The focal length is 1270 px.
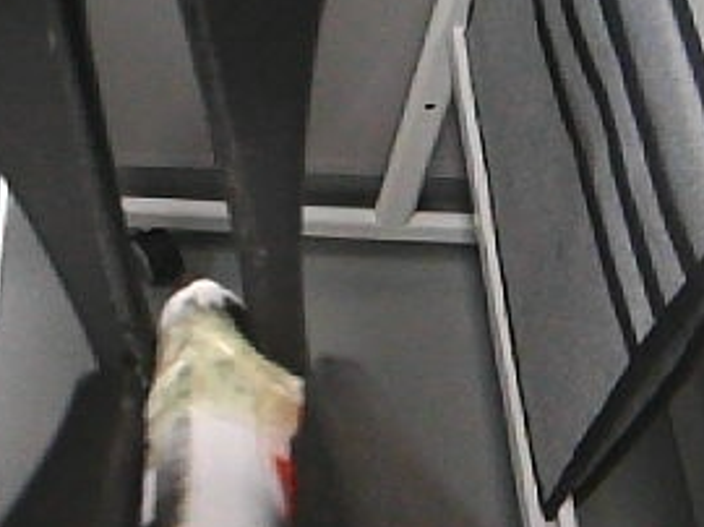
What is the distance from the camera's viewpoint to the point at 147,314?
17.0 cm

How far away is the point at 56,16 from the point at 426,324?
1231mm

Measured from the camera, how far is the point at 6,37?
0.155m

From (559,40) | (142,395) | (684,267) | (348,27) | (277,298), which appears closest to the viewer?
(142,395)

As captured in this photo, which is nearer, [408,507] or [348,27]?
[408,507]

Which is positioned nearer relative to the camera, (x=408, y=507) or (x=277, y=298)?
(x=408, y=507)

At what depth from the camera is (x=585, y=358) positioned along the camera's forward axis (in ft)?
2.344

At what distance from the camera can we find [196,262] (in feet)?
4.526

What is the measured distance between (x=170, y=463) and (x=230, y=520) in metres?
0.013

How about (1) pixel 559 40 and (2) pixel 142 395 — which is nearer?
(2) pixel 142 395

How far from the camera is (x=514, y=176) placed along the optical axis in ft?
2.812

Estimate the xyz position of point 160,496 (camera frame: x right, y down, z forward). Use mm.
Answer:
(-15, 18, 101)

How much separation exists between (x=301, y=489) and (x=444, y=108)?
1102 millimetres

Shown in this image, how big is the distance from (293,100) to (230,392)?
0.052 metres

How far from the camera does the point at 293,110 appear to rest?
16.6 centimetres

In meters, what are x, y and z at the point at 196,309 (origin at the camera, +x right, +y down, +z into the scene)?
(-0.019, 0.006, 0.159)

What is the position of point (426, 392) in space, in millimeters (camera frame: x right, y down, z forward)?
(74, 129, 1332)

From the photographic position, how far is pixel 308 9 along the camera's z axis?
16.3cm

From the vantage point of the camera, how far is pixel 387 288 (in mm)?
1395

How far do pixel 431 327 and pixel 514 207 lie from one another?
0.530m

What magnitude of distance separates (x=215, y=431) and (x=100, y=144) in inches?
2.41

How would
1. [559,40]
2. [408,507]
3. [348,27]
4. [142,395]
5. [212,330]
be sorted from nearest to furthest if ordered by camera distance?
[408,507] → [142,395] → [212,330] → [559,40] → [348,27]

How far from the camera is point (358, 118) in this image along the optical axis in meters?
1.232
